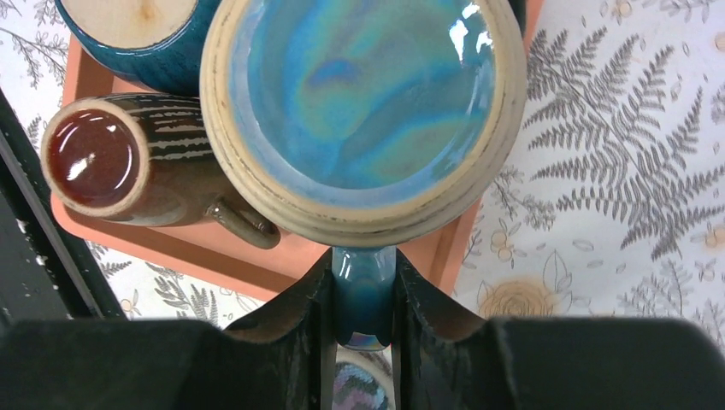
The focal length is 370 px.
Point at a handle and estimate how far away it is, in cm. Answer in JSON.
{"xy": [243, 221], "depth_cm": 17.8}
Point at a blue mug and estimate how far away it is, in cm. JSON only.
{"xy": [363, 93], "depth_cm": 9.4}
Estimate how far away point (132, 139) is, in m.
0.128
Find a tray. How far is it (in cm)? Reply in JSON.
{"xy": [257, 272], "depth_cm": 21.2}
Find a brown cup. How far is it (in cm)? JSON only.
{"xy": [132, 170], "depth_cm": 12.9}
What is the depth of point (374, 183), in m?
0.095
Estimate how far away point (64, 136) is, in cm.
13.0
